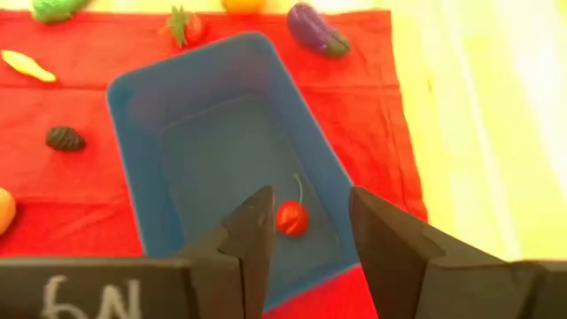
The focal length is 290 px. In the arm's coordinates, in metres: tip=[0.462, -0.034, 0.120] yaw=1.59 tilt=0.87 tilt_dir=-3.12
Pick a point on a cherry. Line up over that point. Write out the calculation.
Cherry: at (292, 216)
Where the gripper would land: (296, 262)
Error right in the picture ≈ -0.003 m
Error up in the picture ≈ 0.029 m
Picture right, in the arm's axes = (cos(yaw), sin(yaw)) = (cos(1.59), sin(1.59)) = (-0.019, 1.000)
Picture up, in the arm's axes = (-sin(yaw), cos(yaw)) = (-1.000, -0.019)
Move = error right × picture right + error up × picture up = -0.003 × (-0.019, 1.000) + 0.029 × (-1.000, -0.019) = (-0.029, -0.004) m
Target = tip + move = (0.462, -0.034) + (-0.029, -0.004) = (0.433, -0.038) m
Length of the move = √((-0.029)² + (-0.004)²) = 0.029 m
Lined up already (within 0.02 m)? 0.029 ≥ 0.02, so no
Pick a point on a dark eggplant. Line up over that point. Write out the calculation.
Dark eggplant: at (315, 35)
Where the gripper would land: (296, 262)
Error right in the picture ≈ 0.021 m
Error up in the picture ≈ 0.209 m
Picture right, in the arm's axes = (cos(yaw), sin(yaw)) = (cos(1.59), sin(1.59)) = (-0.019, 1.000)
Picture up, in the arm's axes = (-sin(yaw), cos(yaw)) = (-1.000, -0.019)
Move = error right × picture right + error up × picture up = 0.021 × (-0.019, 1.000) + 0.209 × (-1.000, -0.019) = (-0.209, 0.017) m
Target = tip + move = (0.462, -0.034) + (-0.209, 0.017) = (0.253, -0.017) m
Length of the move = √((-0.209)² + 0.017²) = 0.210 m
Lined up already (within 0.02 m)? 0.210 ≥ 0.02, so no
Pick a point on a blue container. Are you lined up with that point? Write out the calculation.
Blue container: at (219, 133)
Where the gripper would land: (296, 262)
Error right in the picture ≈ -0.070 m
Error up in the picture ≈ 0.111 m
Picture right, in the arm's axes = (cos(yaw), sin(yaw)) = (cos(1.59), sin(1.59)) = (-0.019, 1.000)
Picture up, in the arm's axes = (-sin(yaw), cos(yaw)) = (-1.000, -0.019)
Move = error right × picture right + error up × picture up = -0.070 × (-0.019, 1.000) + 0.111 × (-1.000, -0.019) = (-0.110, -0.072) m
Target = tip + move = (0.462, -0.034) + (-0.110, -0.072) = (0.352, -0.106) m
Length of the move = √((-0.110)² + (-0.072)²) = 0.131 m
Lined up (within 0.02 m)? 0.131 ≥ 0.02, so no
